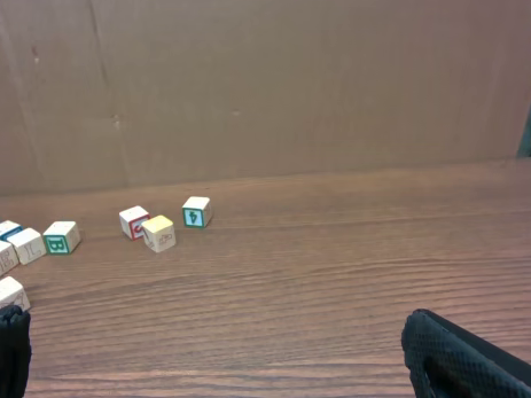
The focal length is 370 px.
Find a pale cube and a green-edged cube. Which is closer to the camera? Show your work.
Pale cube: pixel (4, 294), depth ≈ 35.9 cm
Green-edged cube: pixel (197, 207), depth ≈ 49.0 cm
Compare the depths: 35.9 < 49.0
Answer: pale cube
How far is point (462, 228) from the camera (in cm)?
44.8
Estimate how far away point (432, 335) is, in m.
0.083
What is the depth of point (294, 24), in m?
0.532
